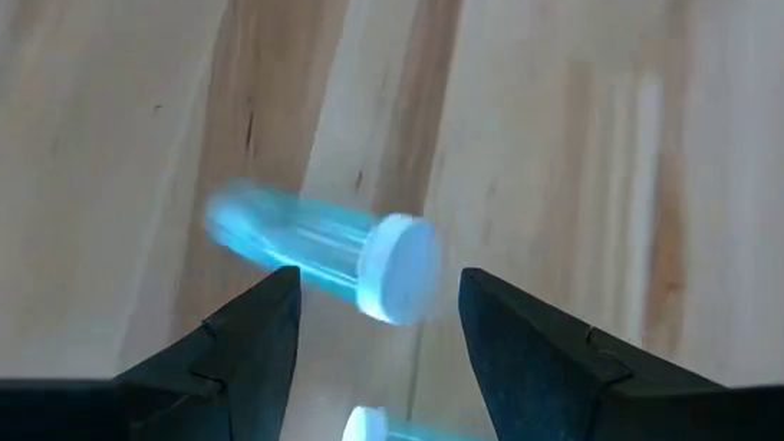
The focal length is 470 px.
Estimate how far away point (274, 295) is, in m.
0.087
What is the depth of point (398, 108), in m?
0.175
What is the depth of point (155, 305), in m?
0.153
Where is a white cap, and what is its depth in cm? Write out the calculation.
Position in the image: (366, 423)
Edges: (343, 435), (386, 435)
Apparent span = 386 - 343 = 43 px
Actual span ~ 1.4 cm
Depth = focal length * actual span / apparent span = 470 * 1.4 / 43 = 15.3 cm
